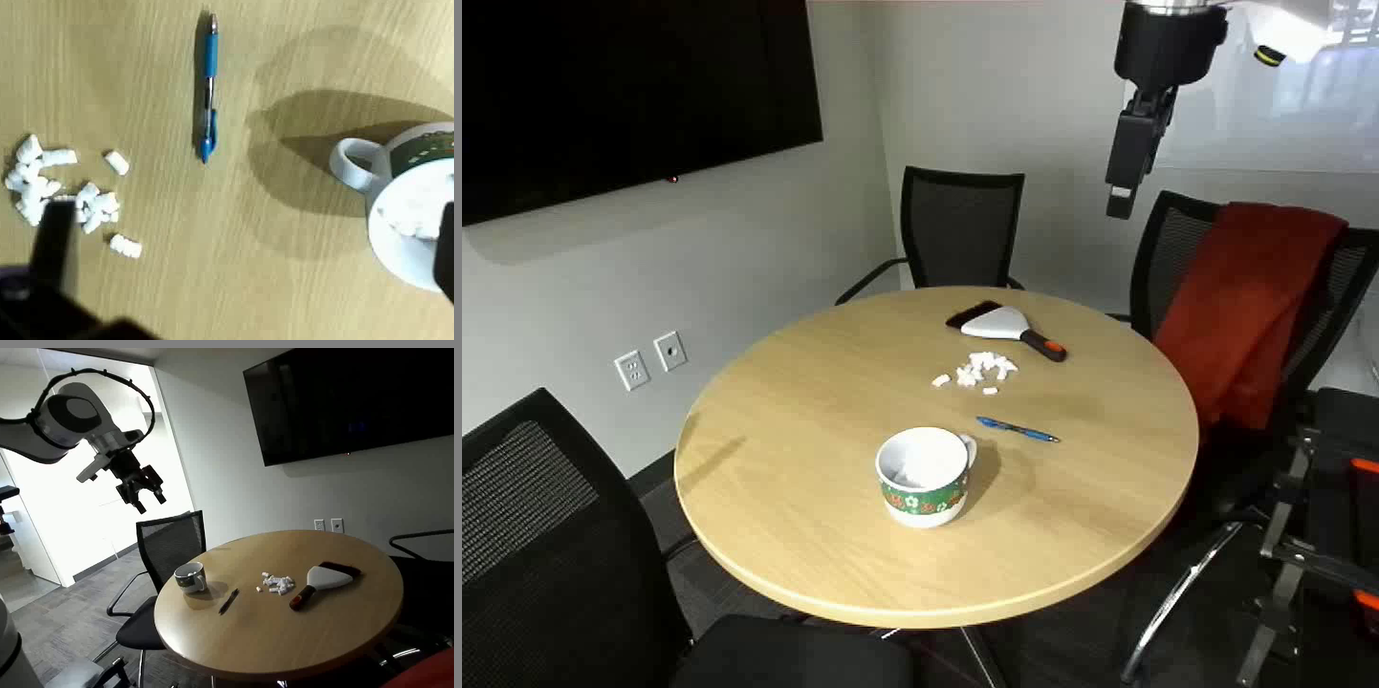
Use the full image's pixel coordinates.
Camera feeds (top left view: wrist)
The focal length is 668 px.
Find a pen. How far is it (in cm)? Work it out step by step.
Location: (209, 72)
Edge pixels: (208, 157), (209, 16)
Size in the image = sqrt((209 - 208)^2 + (157 - 16)^2) = 141 px
Physical size: about 13.0 cm
Depth = focal length * physical size / size in the image = 668 * 13.0 / 141 = 61.6 cm
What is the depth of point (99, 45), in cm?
58.5
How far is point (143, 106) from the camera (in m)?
0.604
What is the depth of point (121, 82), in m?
0.597
